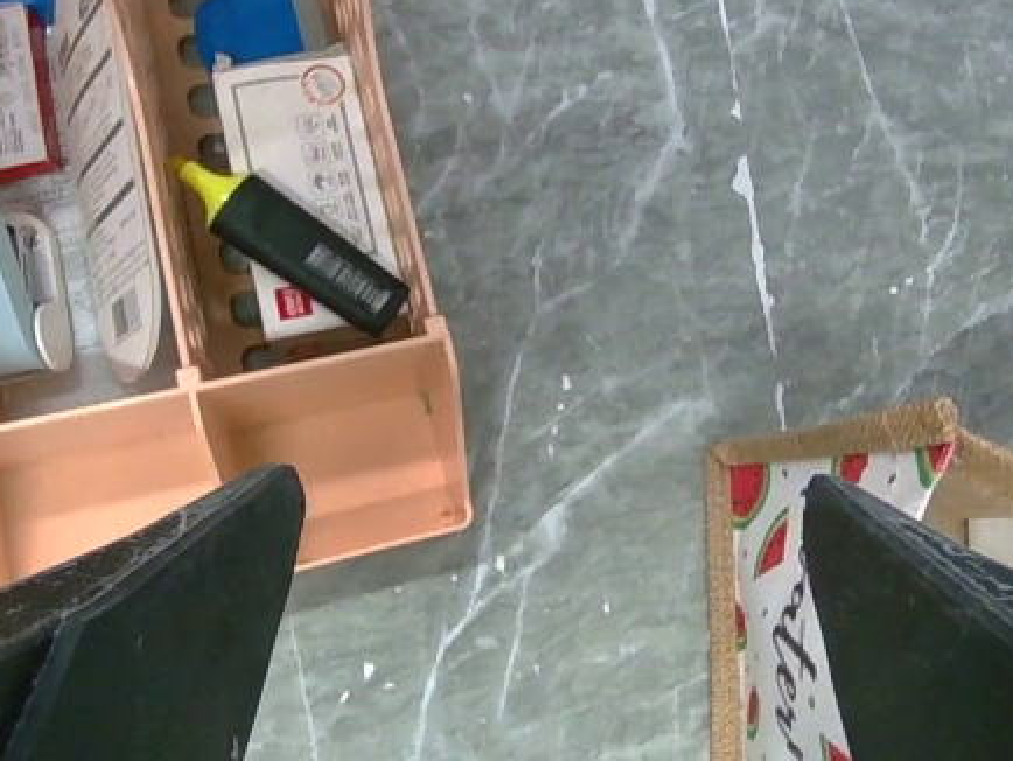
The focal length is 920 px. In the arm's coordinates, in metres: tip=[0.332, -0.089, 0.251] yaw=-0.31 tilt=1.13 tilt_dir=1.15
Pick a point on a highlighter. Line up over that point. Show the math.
Highlighter: pixel (295, 248)
Where the gripper would land: (438, 562)
Gap right in the image: about -0.061 m
Gap up in the image: about 0.110 m
Image right, in the arm's axes = (cos(yaw), sin(yaw)) = (cos(-0.31), sin(-0.31)) = (0.952, -0.305)
Image up, in the arm's axes = (-sin(yaw), cos(yaw)) = (0.305, 0.952)
Move = gap right * image right + gap up * image up = -0.061 * (0.952, -0.305) + 0.110 * (0.305, 0.952) = (-0.025, 0.123) m
New position = tip + move = (0.332, -0.089) + (-0.025, 0.123) = (0.307, 0.034) m
Length of the move = sqrt((-0.025)^2 + 0.123^2) = 0.126 m
Lined up before the move (within 0.02 m)? 0.126 >= 0.02, so no
